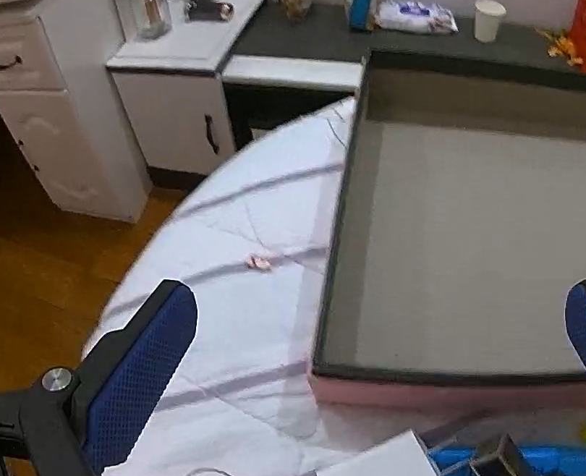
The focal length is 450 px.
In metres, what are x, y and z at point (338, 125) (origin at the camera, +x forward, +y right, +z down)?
(0.339, 0.035, -0.087)

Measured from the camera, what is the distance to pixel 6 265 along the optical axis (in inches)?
46.49

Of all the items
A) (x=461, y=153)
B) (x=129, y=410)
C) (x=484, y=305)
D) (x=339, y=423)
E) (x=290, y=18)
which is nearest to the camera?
(x=129, y=410)

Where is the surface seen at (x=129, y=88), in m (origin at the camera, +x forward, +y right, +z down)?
(0.982, -0.404, -0.336)

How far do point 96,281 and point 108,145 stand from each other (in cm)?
36.3

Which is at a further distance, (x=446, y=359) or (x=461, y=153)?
(x=461, y=153)

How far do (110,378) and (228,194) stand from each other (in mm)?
235

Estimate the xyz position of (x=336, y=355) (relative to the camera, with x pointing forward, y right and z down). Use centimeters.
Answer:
(23.2, 2.1, 6.3)

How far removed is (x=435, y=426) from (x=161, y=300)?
163 millimetres

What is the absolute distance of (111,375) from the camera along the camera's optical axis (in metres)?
0.081

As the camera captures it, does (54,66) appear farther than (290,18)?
No

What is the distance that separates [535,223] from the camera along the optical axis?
0.866ft

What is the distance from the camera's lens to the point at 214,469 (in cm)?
20.4

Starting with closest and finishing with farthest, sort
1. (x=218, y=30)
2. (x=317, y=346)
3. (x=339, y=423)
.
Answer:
1. (x=317, y=346)
2. (x=339, y=423)
3. (x=218, y=30)

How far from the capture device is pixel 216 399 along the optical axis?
226 millimetres

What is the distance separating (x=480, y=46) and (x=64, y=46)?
944 millimetres

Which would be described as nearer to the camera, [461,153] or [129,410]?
[129,410]

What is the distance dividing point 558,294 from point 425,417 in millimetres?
110

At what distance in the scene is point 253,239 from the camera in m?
0.282

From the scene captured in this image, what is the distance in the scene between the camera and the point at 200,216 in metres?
0.299

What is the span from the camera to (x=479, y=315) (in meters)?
0.236

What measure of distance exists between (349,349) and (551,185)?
0.611ft

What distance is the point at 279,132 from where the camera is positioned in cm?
34.2
